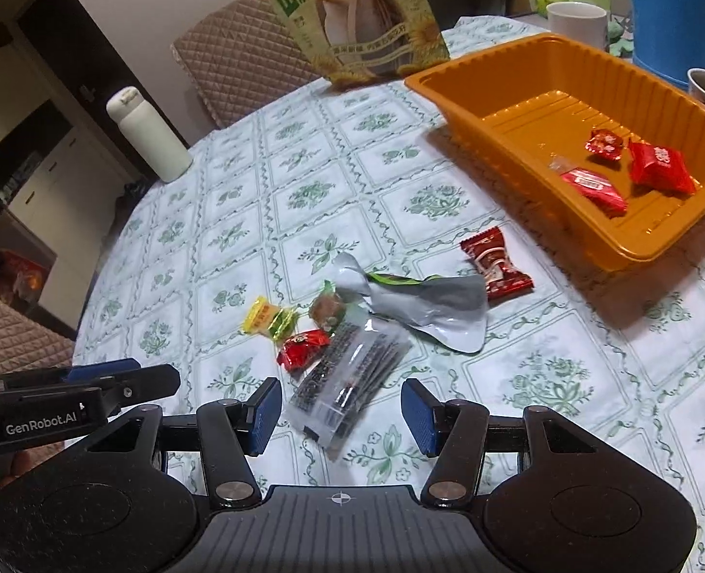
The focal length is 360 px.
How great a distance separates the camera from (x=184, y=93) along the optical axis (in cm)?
115.1

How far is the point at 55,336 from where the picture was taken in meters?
0.747

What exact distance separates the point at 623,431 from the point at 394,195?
0.841ft

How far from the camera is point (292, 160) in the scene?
0.422m

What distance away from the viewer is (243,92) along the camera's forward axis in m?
1.031

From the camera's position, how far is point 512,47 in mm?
296

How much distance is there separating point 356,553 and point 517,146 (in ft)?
0.766

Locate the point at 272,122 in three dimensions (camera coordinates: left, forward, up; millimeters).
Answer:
(123, 520, 258)

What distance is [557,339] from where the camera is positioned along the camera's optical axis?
19.4cm

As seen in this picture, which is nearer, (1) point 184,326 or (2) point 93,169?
(1) point 184,326

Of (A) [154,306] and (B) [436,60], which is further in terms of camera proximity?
(B) [436,60]

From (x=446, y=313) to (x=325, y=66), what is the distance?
0.421 m

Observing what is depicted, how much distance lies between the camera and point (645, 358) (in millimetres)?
162

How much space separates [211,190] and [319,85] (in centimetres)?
26.2

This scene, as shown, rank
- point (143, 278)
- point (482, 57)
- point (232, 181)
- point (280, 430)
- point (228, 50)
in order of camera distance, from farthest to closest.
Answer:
point (228, 50) > point (232, 181) > point (143, 278) > point (482, 57) > point (280, 430)

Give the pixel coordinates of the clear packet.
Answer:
(351, 386)

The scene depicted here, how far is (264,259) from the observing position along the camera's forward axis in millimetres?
330

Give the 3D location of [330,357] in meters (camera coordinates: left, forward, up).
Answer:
(0.013, 0.222, -0.044)
